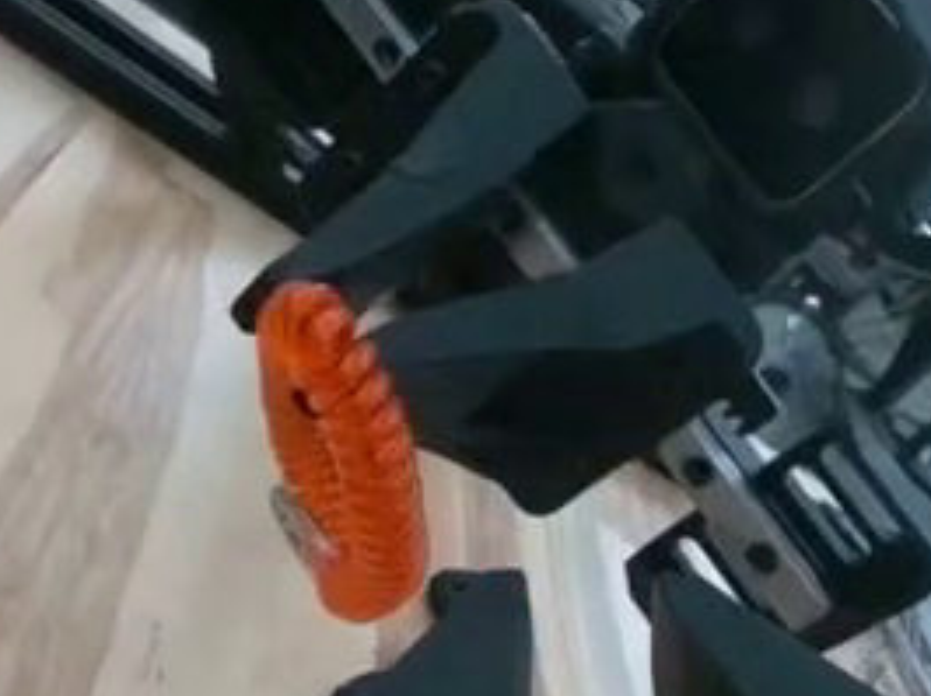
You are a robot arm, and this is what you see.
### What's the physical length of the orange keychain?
0.047 m

